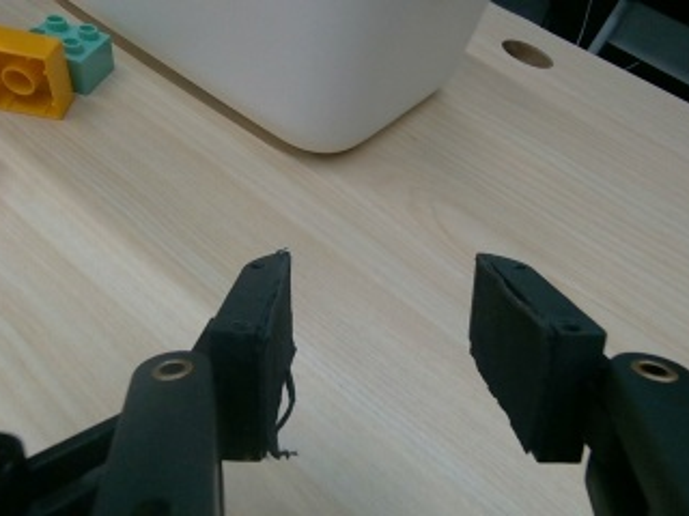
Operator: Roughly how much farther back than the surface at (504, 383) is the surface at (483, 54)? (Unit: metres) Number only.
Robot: 0.306
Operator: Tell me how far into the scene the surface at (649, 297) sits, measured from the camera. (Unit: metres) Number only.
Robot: 0.243
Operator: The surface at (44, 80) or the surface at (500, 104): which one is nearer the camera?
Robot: surface at (44, 80)
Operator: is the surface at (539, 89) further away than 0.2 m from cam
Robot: Yes.
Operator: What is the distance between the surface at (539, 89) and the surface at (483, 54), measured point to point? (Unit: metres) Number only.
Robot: 0.056
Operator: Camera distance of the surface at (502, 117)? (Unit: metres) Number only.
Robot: 0.328
